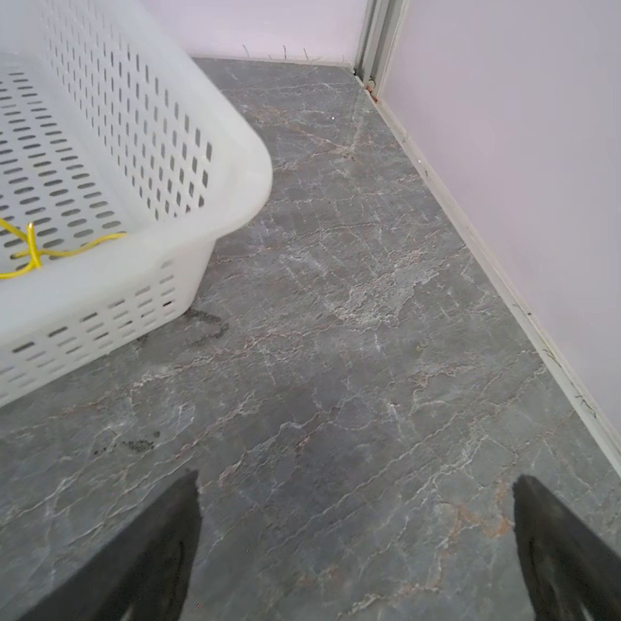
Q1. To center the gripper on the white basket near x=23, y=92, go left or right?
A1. Left.

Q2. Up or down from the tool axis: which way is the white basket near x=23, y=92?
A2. Up.

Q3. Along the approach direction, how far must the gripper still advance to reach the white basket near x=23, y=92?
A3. 0.249 meters.

